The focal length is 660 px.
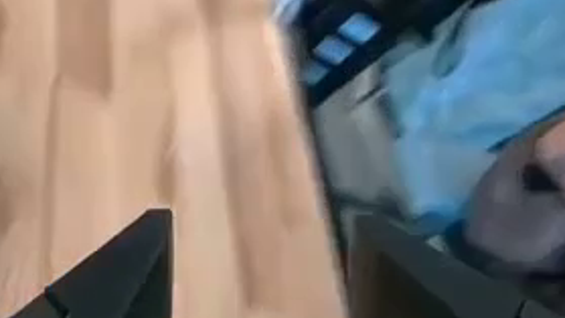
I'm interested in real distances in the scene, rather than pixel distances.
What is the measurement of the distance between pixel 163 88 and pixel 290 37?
0.211 m

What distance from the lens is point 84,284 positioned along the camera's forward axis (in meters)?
0.075

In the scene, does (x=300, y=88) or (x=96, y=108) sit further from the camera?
(x=300, y=88)

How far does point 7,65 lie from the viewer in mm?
360

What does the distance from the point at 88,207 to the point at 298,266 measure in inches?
6.31

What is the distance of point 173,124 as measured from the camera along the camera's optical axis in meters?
0.437

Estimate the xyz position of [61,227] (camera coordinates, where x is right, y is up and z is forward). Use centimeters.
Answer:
(-11.4, -3.6, 32.9)

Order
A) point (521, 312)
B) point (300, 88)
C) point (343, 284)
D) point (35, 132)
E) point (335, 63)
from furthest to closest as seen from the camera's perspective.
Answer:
point (335, 63), point (300, 88), point (343, 284), point (35, 132), point (521, 312)

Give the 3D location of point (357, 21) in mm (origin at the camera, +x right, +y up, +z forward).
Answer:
(86, 163, 787)

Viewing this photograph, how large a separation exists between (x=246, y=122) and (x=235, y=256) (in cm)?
12.5

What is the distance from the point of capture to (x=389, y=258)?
3.44 inches

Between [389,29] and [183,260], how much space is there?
0.519 metres

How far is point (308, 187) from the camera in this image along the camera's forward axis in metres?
0.510

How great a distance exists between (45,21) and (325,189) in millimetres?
247

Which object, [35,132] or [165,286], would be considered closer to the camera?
[165,286]

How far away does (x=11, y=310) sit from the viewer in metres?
0.287

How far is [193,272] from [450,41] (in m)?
0.569

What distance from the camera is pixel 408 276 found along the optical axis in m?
0.082

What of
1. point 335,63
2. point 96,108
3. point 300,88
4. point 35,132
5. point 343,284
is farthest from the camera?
point 335,63

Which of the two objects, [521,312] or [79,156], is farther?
[79,156]

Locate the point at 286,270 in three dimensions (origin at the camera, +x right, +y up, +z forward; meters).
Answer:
(0.001, -0.073, 0.439)

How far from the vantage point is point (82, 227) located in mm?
339

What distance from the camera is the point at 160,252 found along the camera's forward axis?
0.088 meters
